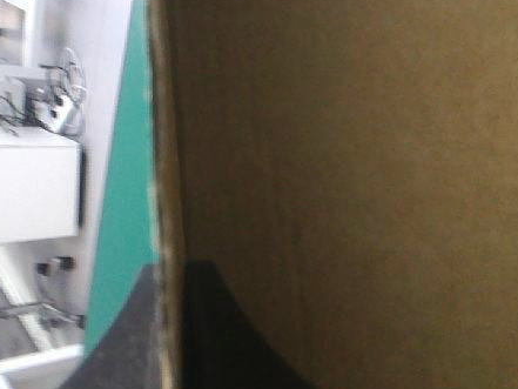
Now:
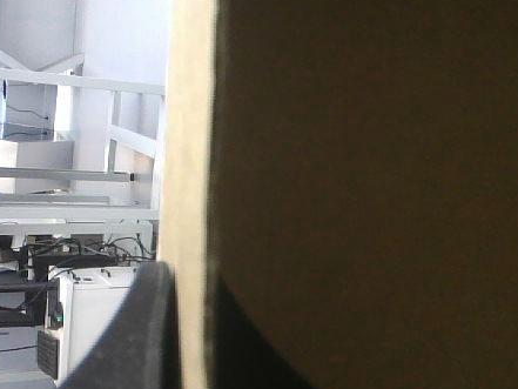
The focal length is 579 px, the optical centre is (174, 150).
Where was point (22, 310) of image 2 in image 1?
out of view
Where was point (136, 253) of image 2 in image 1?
[6, 112]
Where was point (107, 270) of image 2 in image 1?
out of view
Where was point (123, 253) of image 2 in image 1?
out of view
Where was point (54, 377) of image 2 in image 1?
out of view
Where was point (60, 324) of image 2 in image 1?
out of view
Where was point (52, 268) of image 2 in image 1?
out of view
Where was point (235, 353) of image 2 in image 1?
on the gripper
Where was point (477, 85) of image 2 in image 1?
out of view
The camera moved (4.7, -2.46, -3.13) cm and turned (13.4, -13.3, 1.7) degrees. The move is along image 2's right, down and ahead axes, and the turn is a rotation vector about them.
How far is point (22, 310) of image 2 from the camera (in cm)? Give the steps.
Same point in image 1: out of view, so can't triangulate
Depth ~ 243.0 cm
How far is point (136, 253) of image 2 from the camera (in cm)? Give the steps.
Same point in image 1: (6, 112)
Lens distortion: small
Corrected for the turn = (6, 112) rotated by (-13.4, 13.3, -1.7) degrees = (145, 251)
Shift in x = 145 - 136 = 9 px, too small to triangulate
Depth ~ 274.4 cm
